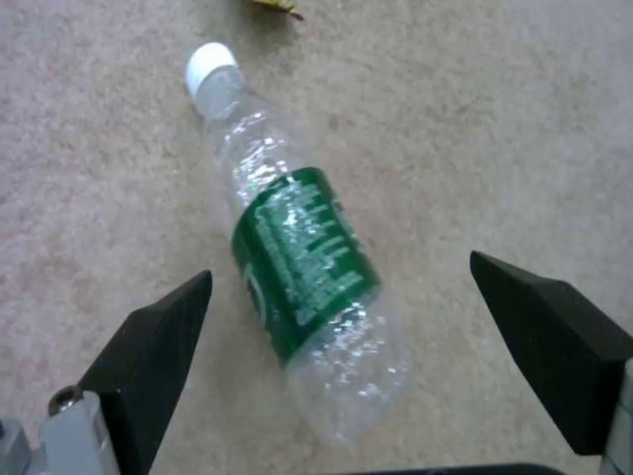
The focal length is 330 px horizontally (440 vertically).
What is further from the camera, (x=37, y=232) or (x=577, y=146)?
(x=577, y=146)

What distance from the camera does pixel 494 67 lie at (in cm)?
27.7

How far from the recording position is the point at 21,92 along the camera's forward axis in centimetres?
18.6

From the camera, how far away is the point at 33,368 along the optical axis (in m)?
0.156

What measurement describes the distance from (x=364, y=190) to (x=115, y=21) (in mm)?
182

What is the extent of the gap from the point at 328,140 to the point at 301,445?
0.471ft

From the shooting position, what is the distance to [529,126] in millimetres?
270

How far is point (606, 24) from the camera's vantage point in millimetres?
325

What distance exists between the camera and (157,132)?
19.8cm

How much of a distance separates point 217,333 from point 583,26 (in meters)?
0.394

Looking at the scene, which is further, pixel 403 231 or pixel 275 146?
pixel 403 231

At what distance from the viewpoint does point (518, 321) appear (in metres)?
0.101

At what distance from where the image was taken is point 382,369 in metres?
0.135

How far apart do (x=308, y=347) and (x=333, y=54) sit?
0.174m

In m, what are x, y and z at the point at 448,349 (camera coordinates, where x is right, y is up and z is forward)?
(0.083, -0.055, 0.207)

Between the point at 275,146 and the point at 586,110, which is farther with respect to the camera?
the point at 586,110

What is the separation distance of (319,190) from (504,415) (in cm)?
16.4

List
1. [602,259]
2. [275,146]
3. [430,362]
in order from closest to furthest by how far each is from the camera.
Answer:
1. [275,146]
2. [430,362]
3. [602,259]

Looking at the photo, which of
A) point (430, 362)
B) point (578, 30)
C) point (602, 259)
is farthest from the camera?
point (578, 30)

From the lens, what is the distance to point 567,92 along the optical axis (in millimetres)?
290

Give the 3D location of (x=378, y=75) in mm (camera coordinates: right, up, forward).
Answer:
(46, 91, 247)

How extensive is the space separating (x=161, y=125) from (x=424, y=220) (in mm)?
177

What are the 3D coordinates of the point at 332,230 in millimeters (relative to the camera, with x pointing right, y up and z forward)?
(7, 1, 144)
